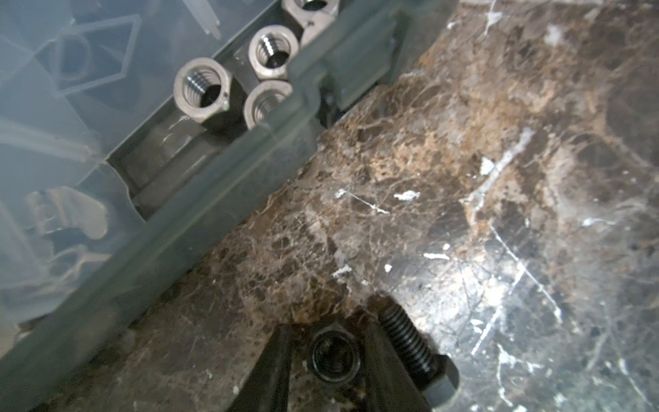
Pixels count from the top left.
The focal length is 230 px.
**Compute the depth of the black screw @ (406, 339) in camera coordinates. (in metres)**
roughly 0.086 m

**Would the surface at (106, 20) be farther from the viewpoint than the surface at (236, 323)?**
no

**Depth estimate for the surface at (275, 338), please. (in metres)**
roughly 0.083 m

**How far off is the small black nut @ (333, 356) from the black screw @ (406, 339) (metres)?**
roughly 0.032 m

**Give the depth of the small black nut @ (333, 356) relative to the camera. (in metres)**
roughly 0.098 m

